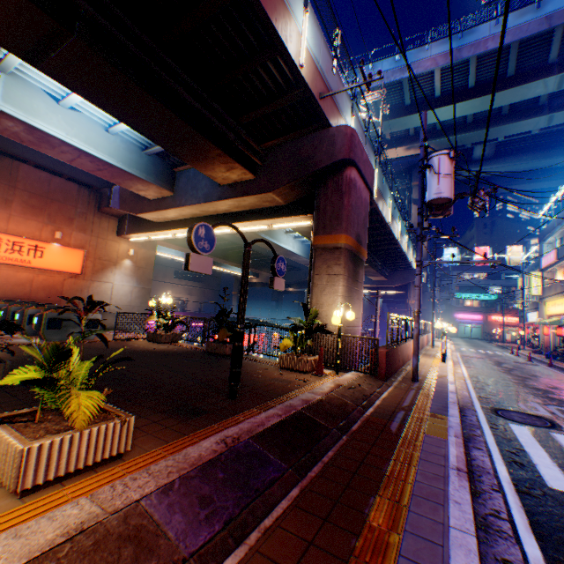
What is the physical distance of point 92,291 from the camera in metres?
18.9

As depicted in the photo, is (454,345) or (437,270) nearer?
(454,345)

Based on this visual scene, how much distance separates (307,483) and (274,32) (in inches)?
391

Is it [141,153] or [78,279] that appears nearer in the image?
[141,153]

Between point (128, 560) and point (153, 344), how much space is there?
10.8 m

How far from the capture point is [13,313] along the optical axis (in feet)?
40.2

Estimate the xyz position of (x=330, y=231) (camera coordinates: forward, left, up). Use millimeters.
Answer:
(10977, -1904, 1972)

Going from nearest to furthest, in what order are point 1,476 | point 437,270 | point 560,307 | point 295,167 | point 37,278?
point 1,476
point 295,167
point 37,278
point 560,307
point 437,270

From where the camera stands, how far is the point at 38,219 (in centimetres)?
1638

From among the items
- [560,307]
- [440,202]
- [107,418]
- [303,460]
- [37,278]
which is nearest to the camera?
[107,418]

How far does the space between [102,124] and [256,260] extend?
96.9ft

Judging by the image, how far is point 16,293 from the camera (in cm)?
1561

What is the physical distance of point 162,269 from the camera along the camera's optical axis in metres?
52.2

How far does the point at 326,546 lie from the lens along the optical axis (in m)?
2.43

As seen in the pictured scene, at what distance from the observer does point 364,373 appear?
29.7 feet

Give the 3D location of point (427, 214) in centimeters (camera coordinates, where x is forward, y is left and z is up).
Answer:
(1080, -559, 258)

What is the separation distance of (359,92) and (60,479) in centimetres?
3453

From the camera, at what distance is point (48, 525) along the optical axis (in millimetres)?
2109

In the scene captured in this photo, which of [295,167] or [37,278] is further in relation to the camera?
[37,278]

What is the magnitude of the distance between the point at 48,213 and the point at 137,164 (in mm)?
7888

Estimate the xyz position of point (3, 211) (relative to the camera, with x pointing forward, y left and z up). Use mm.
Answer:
(15078, 14913, 3793)

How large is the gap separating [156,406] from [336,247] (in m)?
8.16

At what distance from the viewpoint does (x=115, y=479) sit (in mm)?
2793
